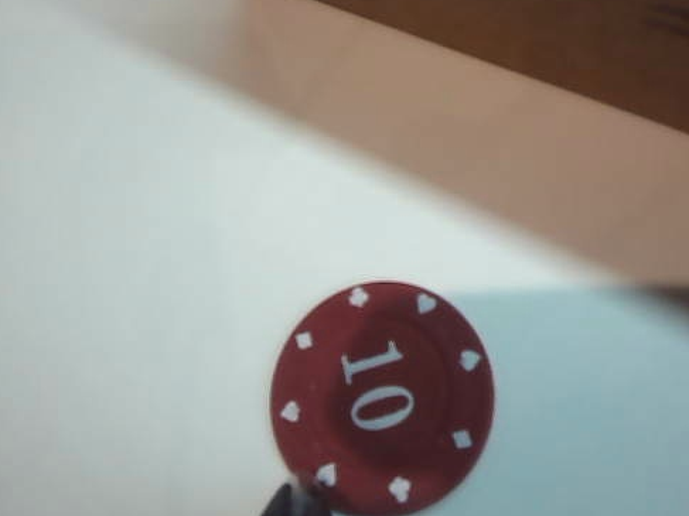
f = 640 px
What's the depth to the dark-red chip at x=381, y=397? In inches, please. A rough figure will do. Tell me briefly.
The dark-red chip at x=381, y=397 sits 4 inches from the camera.
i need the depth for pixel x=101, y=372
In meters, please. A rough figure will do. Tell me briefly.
The distance between the lens and pixel x=101, y=372 is 0.13 meters.
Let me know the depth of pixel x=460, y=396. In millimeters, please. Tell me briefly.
The depth of pixel x=460, y=396 is 105 millimeters.
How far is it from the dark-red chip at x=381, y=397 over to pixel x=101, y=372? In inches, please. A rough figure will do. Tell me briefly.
Measured point to point, the dark-red chip at x=381, y=397 and pixel x=101, y=372 are 2 inches apart.
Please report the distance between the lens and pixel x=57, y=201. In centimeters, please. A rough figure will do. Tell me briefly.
Along the camera's viewing axis, pixel x=57, y=201 is 15 centimeters out.
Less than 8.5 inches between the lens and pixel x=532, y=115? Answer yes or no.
yes
